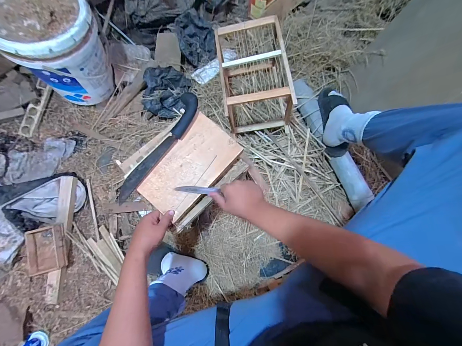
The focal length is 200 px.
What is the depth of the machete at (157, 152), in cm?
56.0
